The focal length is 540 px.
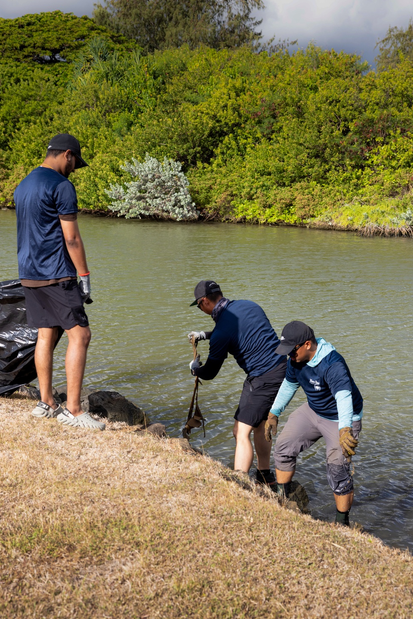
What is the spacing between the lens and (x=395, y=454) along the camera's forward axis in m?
5.27

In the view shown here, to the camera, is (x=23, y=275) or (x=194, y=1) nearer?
(x=23, y=275)

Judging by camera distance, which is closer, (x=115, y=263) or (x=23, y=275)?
(x=23, y=275)

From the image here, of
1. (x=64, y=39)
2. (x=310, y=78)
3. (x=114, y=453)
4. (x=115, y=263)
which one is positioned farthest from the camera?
(x=64, y=39)

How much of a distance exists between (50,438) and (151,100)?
136 ft

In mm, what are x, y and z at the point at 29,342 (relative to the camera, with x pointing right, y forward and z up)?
(-1639, 5053, -303)

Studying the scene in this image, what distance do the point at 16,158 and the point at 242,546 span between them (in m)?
47.9

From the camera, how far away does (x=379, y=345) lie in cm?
871

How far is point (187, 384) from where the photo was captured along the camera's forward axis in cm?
712

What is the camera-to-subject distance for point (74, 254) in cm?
436

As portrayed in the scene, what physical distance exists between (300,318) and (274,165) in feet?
78.4

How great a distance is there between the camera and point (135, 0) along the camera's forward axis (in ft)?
212

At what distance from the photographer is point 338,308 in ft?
37.1

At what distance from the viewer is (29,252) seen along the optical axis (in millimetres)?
4409

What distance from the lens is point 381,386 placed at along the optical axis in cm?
700

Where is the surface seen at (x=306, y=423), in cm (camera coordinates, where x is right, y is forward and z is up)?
(79, 432, -90)

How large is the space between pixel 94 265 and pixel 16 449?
12.7m

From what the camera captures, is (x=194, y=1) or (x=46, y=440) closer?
(x=46, y=440)

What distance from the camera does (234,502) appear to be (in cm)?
337

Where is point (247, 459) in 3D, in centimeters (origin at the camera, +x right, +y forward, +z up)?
(34, 455, -125)

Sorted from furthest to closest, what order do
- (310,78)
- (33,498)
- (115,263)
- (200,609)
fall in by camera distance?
(310,78), (115,263), (33,498), (200,609)

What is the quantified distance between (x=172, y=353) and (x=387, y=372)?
313cm

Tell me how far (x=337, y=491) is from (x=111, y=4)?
7308 centimetres
